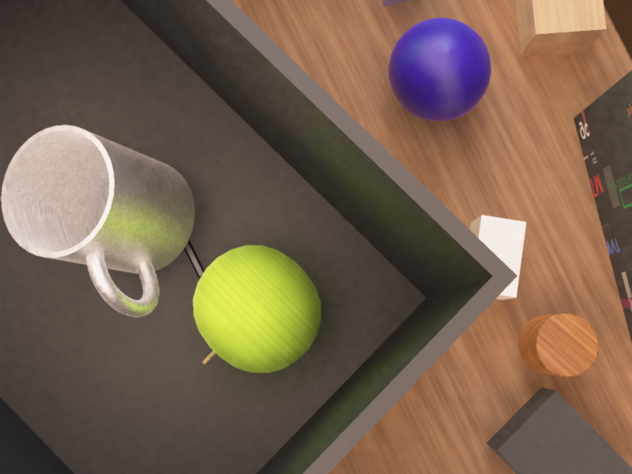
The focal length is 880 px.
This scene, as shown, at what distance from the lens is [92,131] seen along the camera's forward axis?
0.599m

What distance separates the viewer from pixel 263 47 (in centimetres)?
38.3

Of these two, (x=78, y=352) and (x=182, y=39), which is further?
(x=78, y=352)

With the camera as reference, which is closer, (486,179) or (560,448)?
(560,448)

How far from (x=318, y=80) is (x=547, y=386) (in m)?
0.259

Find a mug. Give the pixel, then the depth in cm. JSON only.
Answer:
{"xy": [74, 201], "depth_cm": 56.5}

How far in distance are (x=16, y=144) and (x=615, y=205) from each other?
0.400 meters

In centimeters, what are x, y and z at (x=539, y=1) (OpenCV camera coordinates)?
(14.5, -15.2, 56.7)

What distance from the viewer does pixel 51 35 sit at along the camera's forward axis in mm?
607

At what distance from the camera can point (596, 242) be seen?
0.596 m

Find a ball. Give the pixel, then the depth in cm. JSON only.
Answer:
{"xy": [439, 69], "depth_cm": 54.2}

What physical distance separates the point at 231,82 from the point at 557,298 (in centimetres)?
26.2

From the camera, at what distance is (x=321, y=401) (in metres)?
0.580

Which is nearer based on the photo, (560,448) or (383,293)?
(560,448)

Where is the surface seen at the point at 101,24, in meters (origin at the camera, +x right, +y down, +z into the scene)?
(-0.149, -0.148, 0.608)

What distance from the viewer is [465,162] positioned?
0.601 metres

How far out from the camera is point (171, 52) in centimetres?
60.6

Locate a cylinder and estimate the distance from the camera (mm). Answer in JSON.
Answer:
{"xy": [558, 344], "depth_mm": 542}

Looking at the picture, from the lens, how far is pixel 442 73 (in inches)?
21.34

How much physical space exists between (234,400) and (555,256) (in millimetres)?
237
